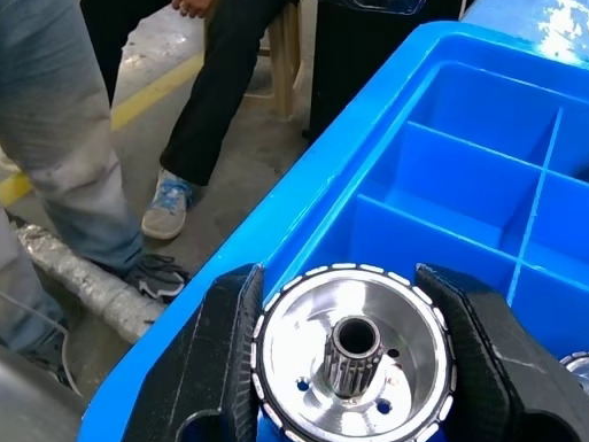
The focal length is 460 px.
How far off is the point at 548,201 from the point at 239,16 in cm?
92.6

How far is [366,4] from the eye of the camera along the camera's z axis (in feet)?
0.46

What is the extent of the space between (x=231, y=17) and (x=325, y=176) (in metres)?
0.93

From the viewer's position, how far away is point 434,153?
0.19 meters

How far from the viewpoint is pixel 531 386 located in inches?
2.35

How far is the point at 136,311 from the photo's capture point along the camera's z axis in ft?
2.79

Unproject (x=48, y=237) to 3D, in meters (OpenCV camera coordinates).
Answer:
(-0.516, 0.034, 0.938)

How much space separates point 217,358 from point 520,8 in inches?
16.86

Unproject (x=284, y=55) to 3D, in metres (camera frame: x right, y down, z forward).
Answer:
(-0.030, -0.490, 1.353)

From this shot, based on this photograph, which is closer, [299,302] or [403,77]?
[299,302]

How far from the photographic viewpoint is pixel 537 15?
378mm

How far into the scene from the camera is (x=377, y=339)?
7.3cm

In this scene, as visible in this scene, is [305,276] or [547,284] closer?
[305,276]

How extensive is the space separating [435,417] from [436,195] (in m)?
0.14

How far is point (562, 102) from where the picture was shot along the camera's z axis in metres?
0.20

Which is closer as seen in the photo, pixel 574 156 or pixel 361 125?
pixel 361 125

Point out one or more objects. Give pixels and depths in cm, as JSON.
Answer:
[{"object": "metal rollers", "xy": [353, 378], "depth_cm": 7.4}]

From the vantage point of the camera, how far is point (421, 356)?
0.259ft
